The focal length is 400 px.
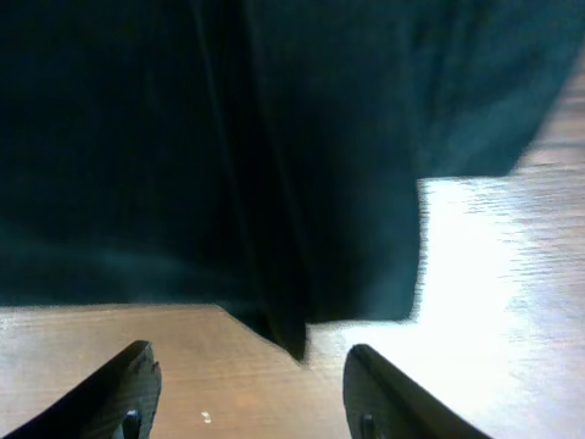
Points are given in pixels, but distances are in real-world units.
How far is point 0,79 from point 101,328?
7.4 centimetres

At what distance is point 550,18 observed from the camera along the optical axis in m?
0.092

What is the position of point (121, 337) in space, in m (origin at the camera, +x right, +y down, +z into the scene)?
(-0.053, 0.037, 0.118)

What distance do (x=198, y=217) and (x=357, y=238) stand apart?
0.044 metres

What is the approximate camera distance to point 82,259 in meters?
0.104

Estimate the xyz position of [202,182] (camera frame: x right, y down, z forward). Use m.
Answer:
(-0.023, -0.009, 0.099)

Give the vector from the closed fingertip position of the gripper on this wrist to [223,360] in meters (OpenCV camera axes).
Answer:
(-0.013, 0.012, 0.034)

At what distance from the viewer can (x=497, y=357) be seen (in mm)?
147

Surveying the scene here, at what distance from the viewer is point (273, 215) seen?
0.342ft

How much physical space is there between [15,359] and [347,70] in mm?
131

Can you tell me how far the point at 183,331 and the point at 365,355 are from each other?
58 mm

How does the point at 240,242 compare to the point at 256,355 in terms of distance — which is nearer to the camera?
the point at 240,242

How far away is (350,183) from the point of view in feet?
0.338

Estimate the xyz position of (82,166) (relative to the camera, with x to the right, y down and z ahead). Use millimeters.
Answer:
(-53, -13, 94)

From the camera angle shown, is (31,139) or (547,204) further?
(547,204)

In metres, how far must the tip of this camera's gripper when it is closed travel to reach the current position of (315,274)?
0.032

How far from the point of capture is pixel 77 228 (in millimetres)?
100

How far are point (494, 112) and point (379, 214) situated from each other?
0.118 feet

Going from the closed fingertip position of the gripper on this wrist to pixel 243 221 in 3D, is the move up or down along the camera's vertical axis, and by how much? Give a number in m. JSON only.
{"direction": "up", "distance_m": 0.034}

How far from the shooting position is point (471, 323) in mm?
138

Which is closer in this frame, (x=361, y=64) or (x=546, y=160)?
(x=361, y=64)

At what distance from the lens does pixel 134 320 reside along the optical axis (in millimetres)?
115

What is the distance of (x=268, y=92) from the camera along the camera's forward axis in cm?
9.1

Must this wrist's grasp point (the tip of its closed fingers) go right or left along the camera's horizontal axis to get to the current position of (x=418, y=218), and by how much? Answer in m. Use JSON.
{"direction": "right", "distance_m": 0.044}

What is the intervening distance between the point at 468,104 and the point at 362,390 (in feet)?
0.230
